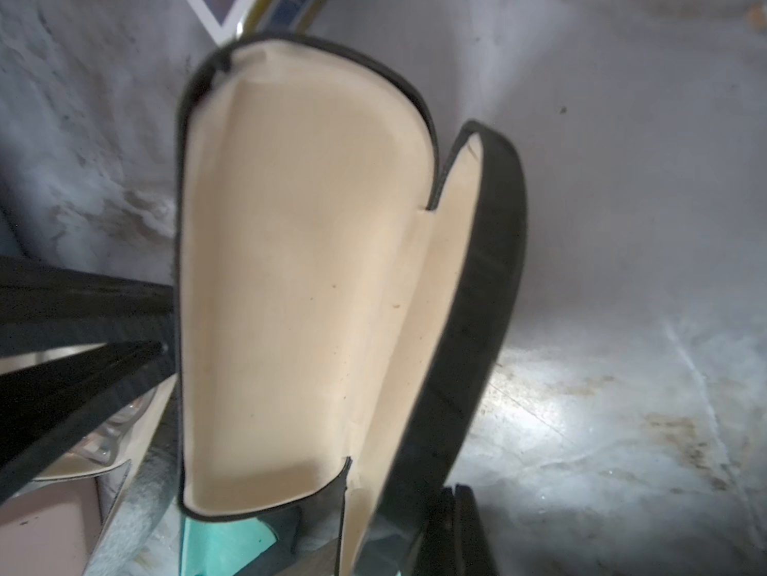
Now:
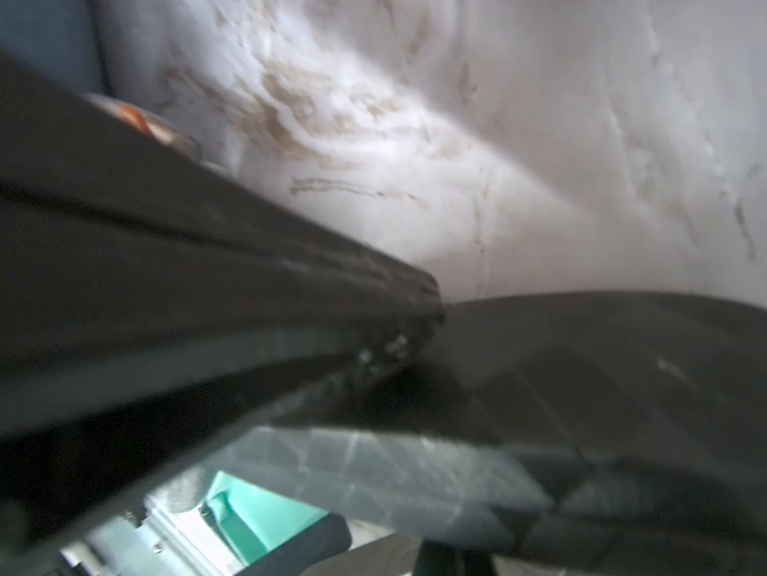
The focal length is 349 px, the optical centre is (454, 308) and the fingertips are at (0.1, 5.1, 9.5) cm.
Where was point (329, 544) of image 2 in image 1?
[268, 571]
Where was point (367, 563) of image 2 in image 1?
[298, 574]
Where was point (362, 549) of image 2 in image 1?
[295, 564]
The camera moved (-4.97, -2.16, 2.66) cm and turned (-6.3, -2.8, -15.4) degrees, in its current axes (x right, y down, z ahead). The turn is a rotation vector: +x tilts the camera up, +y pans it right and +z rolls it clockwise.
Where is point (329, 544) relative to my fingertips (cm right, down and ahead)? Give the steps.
Match in image 1: (268, 571)
Lens distortion: small
Corrected for the turn = (268, 571) rotated by (6.3, 2.8, 15.4) degrees = (248, 460)
Shift in y = 460 - 544 = -84 px
Pixels from centre = 460 - 308 = 152 px
Depth = (focal length × move down - pixels from centre × move ahead) / shift = (349 × (-2.16) - 152 × 2.66) / (-84) = (-753.84 - 404.32) / (-84) = -1158.16 / (-84) = 13.8 cm
Right of the camera ≈ -5.0 cm
Down from the camera ≈ 8.7 cm
From the fingertips = (right, down, depth) - fingertips = (-5.0, 8.7, 13.8) - (0.1, 5.1, 9.5) = (-5.1, 3.6, 4.3) cm
Would the fingertips close on that exact spot? no
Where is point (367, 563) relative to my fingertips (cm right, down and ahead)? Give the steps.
Match in image 1: (298, 574)
Lens distortion: small
Corrected for the turn = (298, 574) rotated by (6.3, 2.8, 15.4) degrees = (273, 470)
Shift in x = 273 - 367 = -94 px
Pixels from centre = 273 - 454 = -181 px
Depth = (focal length × move right - pixels from centre × move ahead) / shift = (349 × (-4.97) - (-181) × 2.66) / (-94) = (-1734.53 - (-481.46)) / (-94) = -1253.07 / (-94) = 13.3 cm
Right of the camera ≈ -3.3 cm
Down from the camera ≈ 9.1 cm
From the fingertips = (right, down, depth) - fingertips = (-3.3, 9.1, 13.3) - (0.1, 5.1, 9.5) = (-3.4, 4.0, 3.8) cm
Would the fingertips close on that exact spot? no
